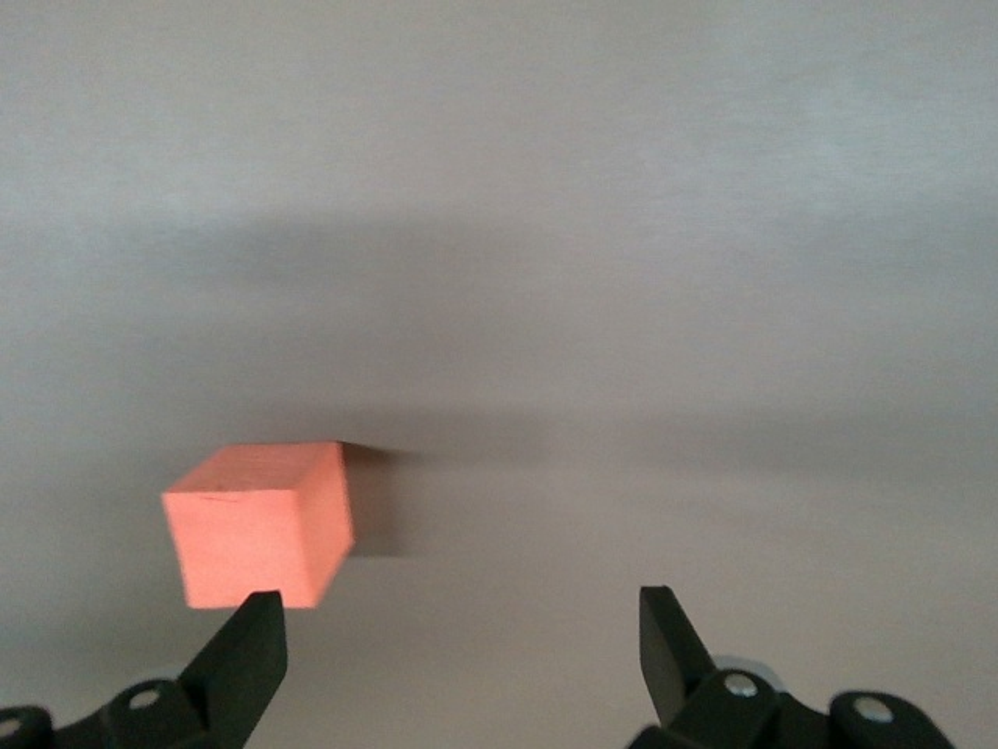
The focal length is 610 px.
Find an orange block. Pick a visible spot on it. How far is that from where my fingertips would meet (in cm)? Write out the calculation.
Where the fingertips would meet: pixel (463, 596), depth ≈ 16.4 cm
Orange block: pixel (258, 515), depth ≈ 25.1 cm
Ahead = object depth - fingertip depth = 25.1 - 16.4 = 8.7 cm
Right of the fingertips ≈ -9.1 cm
Down from the fingertips ≈ -0.2 cm
Total distance = sqrt(ahead^2 + right^2 + down^2) = sqrt(8.7^2 + (-9.1)^2 + (-0.2)^2) = 12.6 cm
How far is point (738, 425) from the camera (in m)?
0.293
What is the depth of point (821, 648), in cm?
32.5
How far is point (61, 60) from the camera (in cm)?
26.3
